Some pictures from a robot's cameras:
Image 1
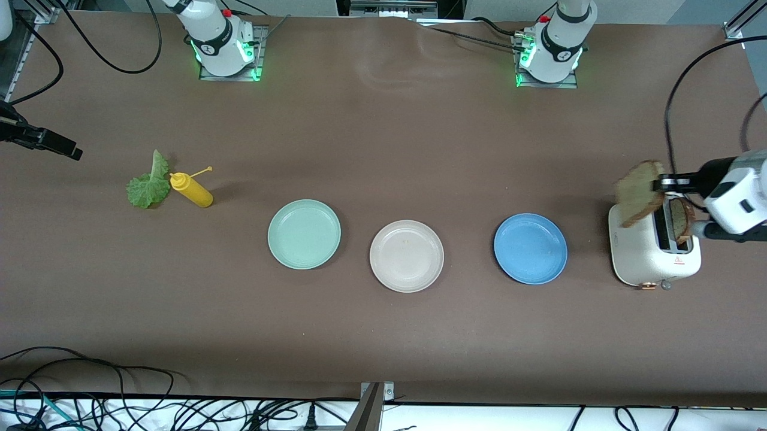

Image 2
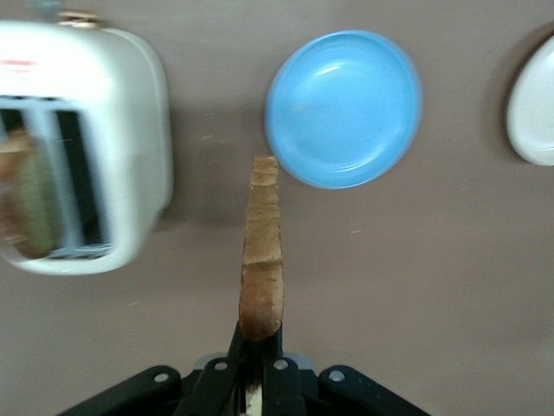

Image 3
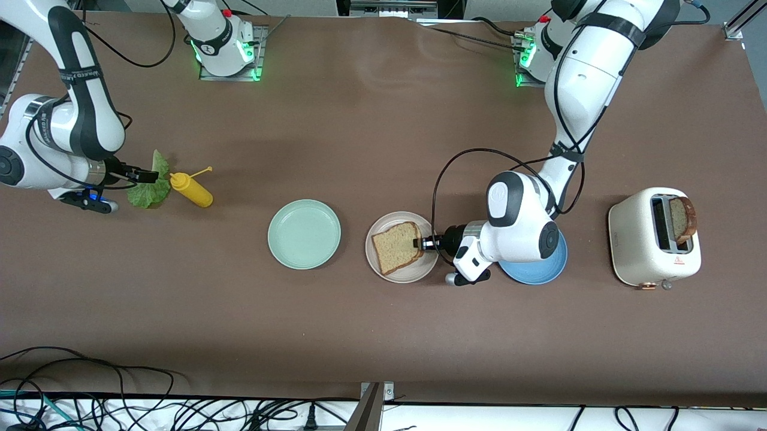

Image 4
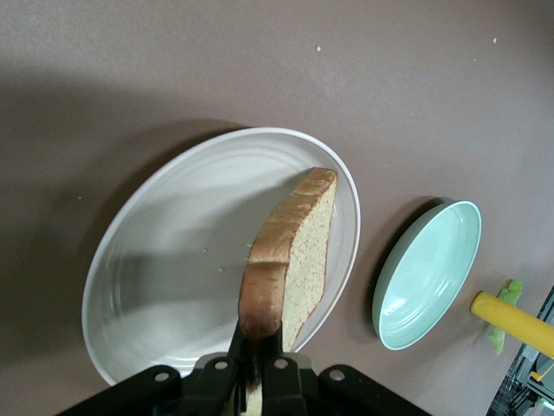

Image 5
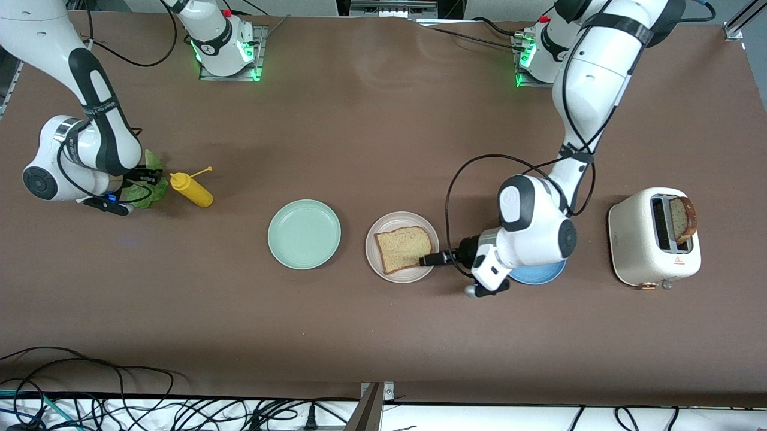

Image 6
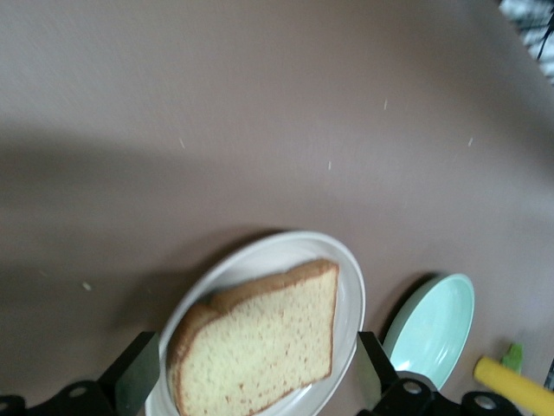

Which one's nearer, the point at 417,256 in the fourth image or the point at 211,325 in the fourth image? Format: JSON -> {"answer": "point at 211,325 in the fourth image"}
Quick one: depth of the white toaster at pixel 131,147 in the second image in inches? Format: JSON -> {"answer_in": 11.7}
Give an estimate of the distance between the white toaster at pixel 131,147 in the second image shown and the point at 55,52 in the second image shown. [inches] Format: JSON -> {"answer_in": 3.4}
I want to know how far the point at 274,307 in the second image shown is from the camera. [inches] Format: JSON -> {"answer_in": 5.1}
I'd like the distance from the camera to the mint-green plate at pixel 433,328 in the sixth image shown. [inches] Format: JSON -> {"answer_in": 18.6}
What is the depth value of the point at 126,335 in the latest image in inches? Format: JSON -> {"answer_in": 8.3}
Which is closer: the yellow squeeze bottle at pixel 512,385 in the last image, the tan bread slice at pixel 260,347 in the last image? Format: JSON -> {"answer": "tan bread slice"}
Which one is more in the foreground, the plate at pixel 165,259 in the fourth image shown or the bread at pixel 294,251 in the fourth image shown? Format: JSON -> {"answer": "bread"}
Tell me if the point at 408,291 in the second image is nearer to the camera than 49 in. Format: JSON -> {"answer": true}
